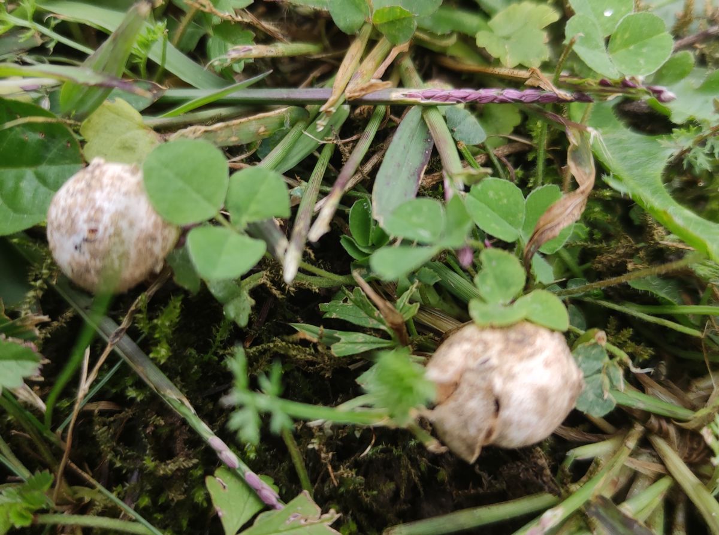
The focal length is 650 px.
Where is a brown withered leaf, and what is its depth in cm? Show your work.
Position in the image: (570, 199)
Opposite edges: (527, 265), (590, 133)
Size in the image = sqrt((590 - 527)^2 + (265 - 133)^2) = 146 px
Actual size ≈ 1.6 cm
Distance = focal length * actual size / size in the image = 650 * 1.6 / 146 = 7.1 cm
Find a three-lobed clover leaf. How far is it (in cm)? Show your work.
Position in the image: (625, 39)
Opposite edges: (567, 24), (671, 53)
Size in the image = sqrt((671 - 567)^2 + (53 - 24)^2) = 108 px
Actual size ≈ 1.3 cm
Distance = focal length * actual size / size in the image = 650 * 1.3 / 108 = 7.8 cm
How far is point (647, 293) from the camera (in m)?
0.081
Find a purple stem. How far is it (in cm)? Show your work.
Position in the image: (493, 96)
Opposite edges: (402, 95), (592, 99)
Size in the image = sqrt((592 - 402)^2 + (99 - 95)^2) = 190 px
Actual size ≈ 2.3 cm
Distance = focal length * actual size / size in the image = 650 * 2.3 / 190 = 7.9 cm
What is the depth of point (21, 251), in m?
0.075
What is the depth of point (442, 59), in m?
0.090
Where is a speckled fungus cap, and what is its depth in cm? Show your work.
Position in the image: (501, 386)
Opposite edges: (428, 415), (573, 362)
Size in the image = sqrt((573 - 428)^2 + (415 - 362)^2) = 154 px
Actual size ≈ 1.4 cm
Distance = focal length * actual size / size in the image = 650 * 1.4 / 154 = 5.9 cm
